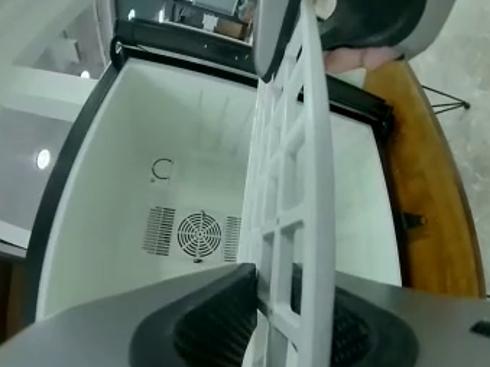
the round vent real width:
8 centimeters.
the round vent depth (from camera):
40 centimeters.
